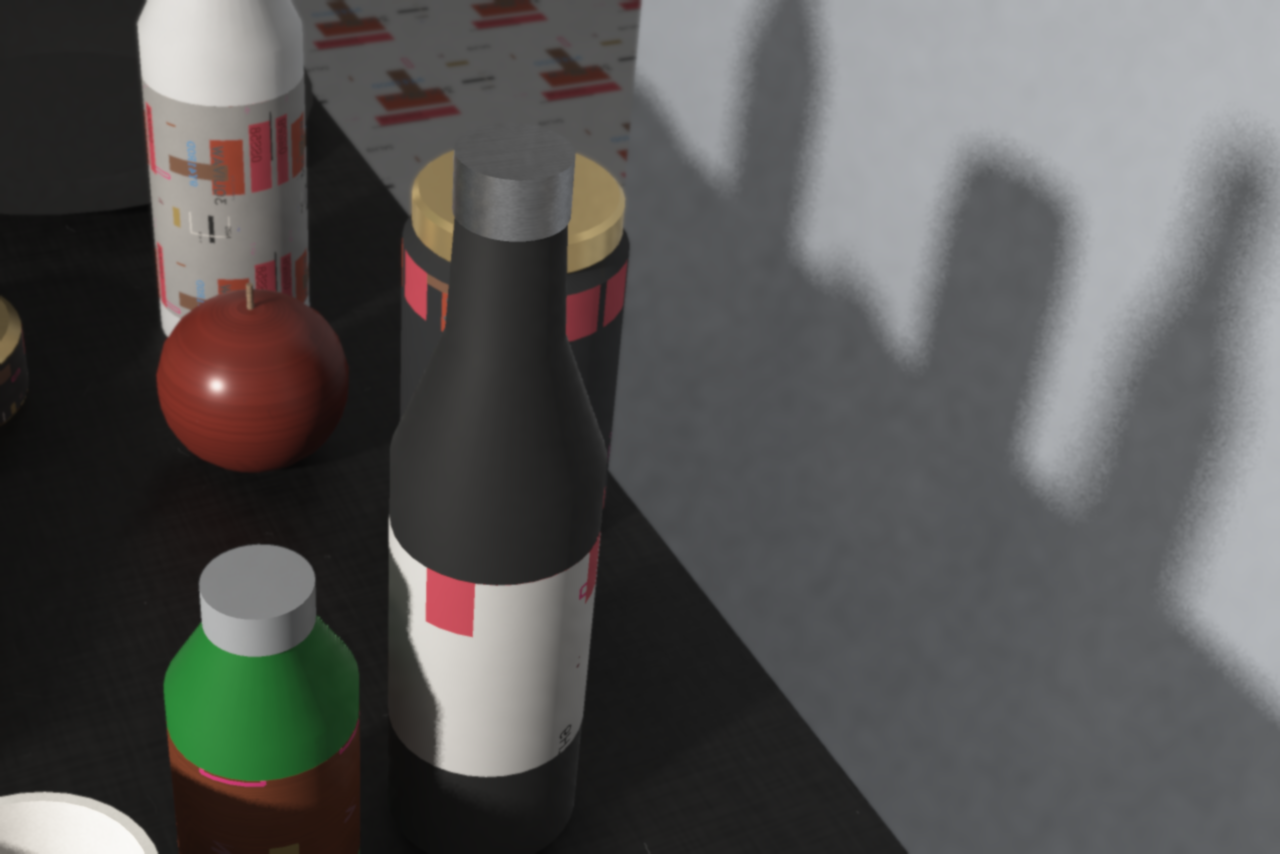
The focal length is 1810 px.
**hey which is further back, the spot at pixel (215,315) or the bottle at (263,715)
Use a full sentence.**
Given the spot at pixel (215,315) and the bottle at (263,715), the farther one from the lens is the spot at pixel (215,315).

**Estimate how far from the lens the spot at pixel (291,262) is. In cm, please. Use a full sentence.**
Relative to the camera, the spot at pixel (291,262) sits at a depth of 75.4 cm.

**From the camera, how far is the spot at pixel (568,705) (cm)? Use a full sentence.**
The distance between the lens and the spot at pixel (568,705) is 53.5 cm.

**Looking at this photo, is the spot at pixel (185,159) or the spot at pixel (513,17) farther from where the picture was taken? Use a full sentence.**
Of the pair the spot at pixel (185,159) and the spot at pixel (513,17), the one farther out is the spot at pixel (513,17).

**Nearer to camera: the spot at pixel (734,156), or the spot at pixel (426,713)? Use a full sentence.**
Between the spot at pixel (734,156) and the spot at pixel (426,713), the one that comes first in depth is the spot at pixel (426,713).

